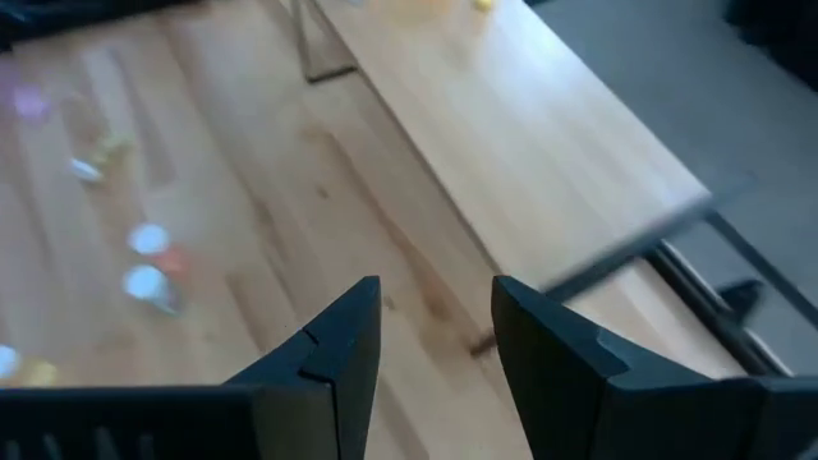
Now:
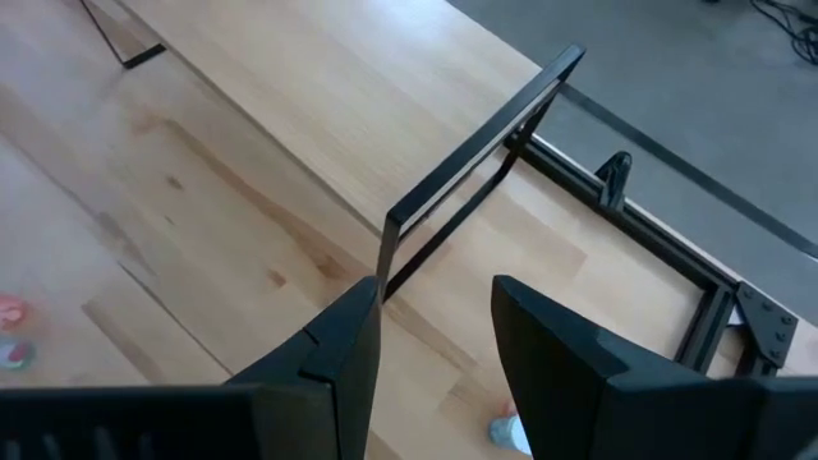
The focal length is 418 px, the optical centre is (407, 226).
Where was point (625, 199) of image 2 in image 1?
[749, 331]
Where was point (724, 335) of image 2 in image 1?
out of view
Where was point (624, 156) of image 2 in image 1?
[755, 284]
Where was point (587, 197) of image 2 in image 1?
[703, 313]
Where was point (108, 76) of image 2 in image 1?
[291, 85]
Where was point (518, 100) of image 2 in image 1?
[681, 214]
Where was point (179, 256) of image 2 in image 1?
[312, 256]
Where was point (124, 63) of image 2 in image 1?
[309, 78]
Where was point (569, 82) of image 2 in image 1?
hidden
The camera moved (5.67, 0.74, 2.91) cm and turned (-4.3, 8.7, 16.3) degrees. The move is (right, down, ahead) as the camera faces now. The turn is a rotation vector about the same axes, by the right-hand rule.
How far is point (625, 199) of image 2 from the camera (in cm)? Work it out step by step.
In image 1: (749, 331)
Lens distortion: small
Without the rotation = (749, 331) rotated by (4.3, -8.7, -16.3) degrees = (662, 209)
Shift in x = 662 - 625 = 37 px
Pixels from centre = 662 - 407 = 255 px
Depth = (focal length * move right - pixels from centre * move ahead) / shift = (418 * 5.67 - 255 * 2.91) / 37 = (2370.06 - 742.05) / 37 = 1628.01 / 37 = 44.0 cm
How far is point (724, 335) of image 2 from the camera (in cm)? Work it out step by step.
In image 1: out of view, so can't triangulate
Depth by eye: about 39.5 cm
